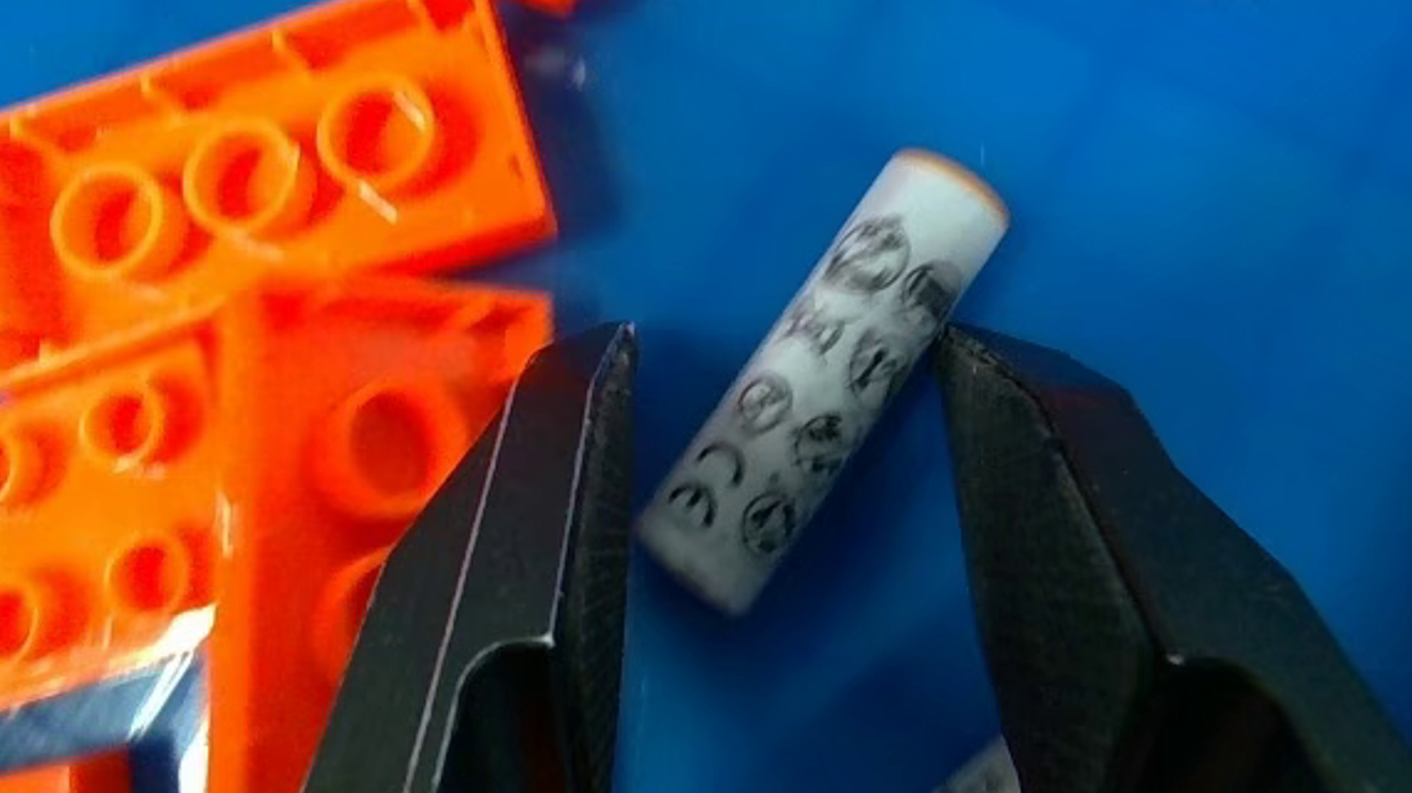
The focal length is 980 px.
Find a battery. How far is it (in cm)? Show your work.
Position in the image: (831, 415)
Edges: (682, 580), (967, 168)
Apparent span = √((967 − 682)² + (580 − 168)²) = 501 px
Actual span ≈ 5.2 cm
Depth = focal length × actual span ÷ apparent span = 980 × 5.2 ÷ 501 = 10.2 cm
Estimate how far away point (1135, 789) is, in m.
0.06
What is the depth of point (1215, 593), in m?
0.06
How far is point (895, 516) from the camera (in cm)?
10.1
